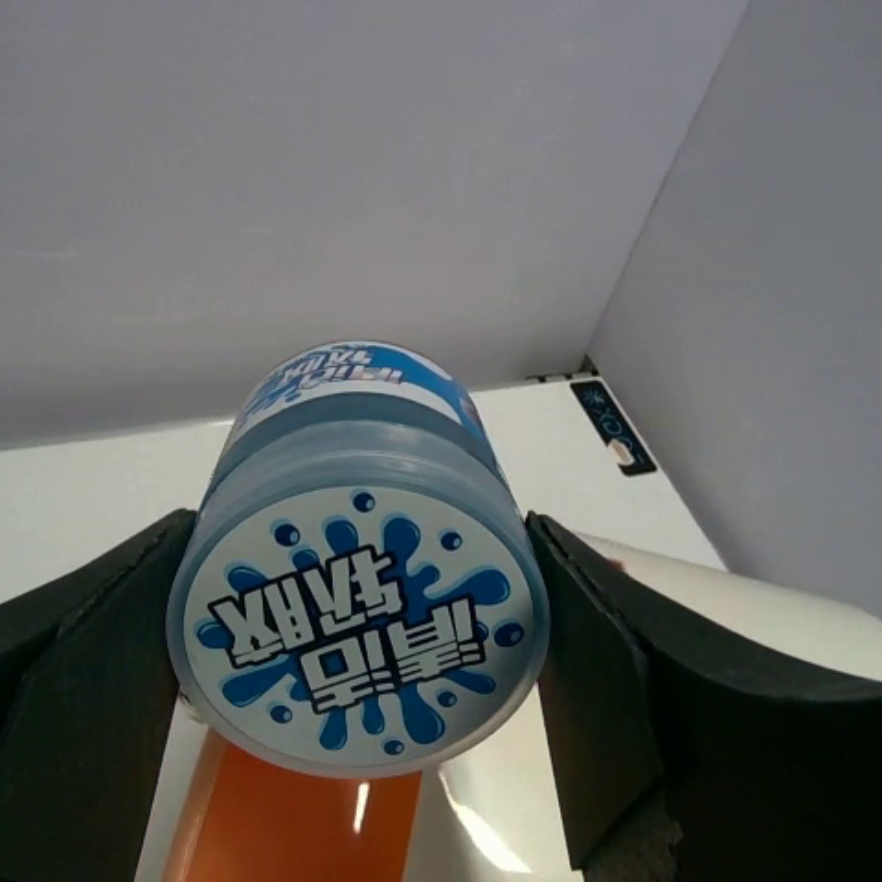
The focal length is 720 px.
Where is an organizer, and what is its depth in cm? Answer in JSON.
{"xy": [293, 829], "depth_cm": 17.3}
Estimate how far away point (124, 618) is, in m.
0.107
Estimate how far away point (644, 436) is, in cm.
64.7
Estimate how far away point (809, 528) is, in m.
0.494
